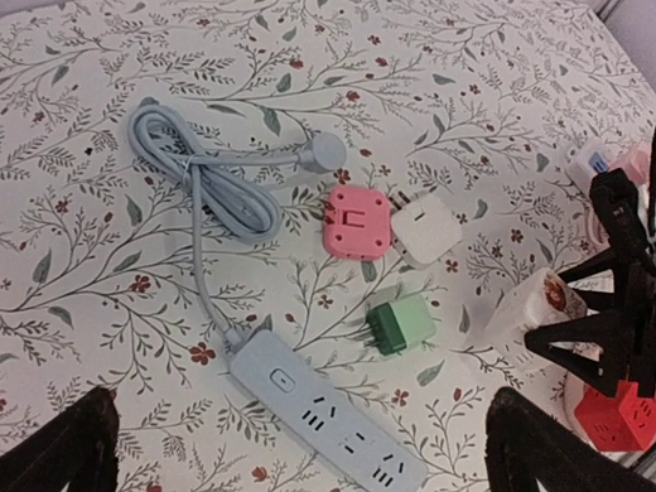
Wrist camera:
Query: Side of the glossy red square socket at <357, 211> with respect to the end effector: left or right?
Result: right
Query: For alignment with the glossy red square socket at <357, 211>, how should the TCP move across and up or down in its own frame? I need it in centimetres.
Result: right: 4.8 cm and down: 8.2 cm
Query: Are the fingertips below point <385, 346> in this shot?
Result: yes
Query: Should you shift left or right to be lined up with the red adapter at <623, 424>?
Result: right
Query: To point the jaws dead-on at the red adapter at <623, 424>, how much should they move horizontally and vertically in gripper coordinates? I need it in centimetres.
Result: right: 26.5 cm and down: 18.8 cm
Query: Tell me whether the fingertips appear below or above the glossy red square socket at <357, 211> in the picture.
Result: below
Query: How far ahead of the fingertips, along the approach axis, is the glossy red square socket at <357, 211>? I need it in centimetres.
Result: 27.6 cm
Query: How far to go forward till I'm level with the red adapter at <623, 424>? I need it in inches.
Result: 3.5 in
